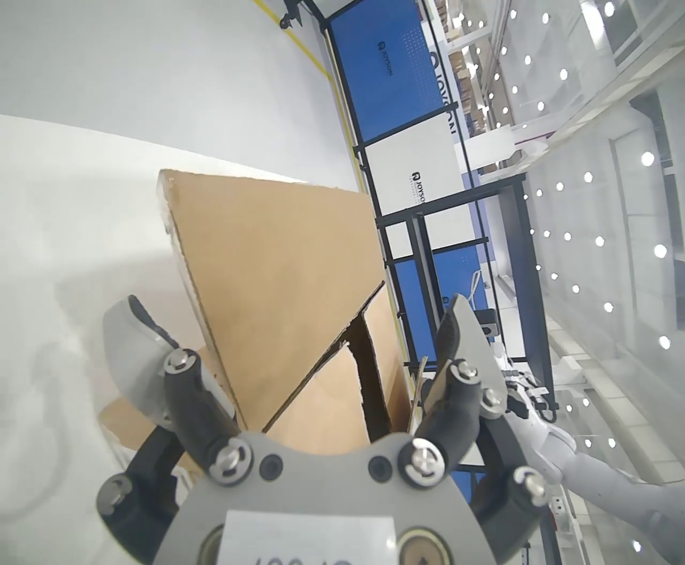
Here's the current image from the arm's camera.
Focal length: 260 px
Depth to pixel 216,150, please. In inches, please. Roughly is fine.

46

Depth to pixel 162,78, please. In inches, please. Roughly is fine.

38

Depth to pixel 397,25, please. In inches, please. Roughly is fine.

97

Depth to pixel 68,342, please. In inches, please. Roughly is fine.

7

Depth to pixel 346,114, please. In inches, please. Roughly is fine.

116

Depth to pixel 287,10, please. In inches, please. Roughly is fine.

81

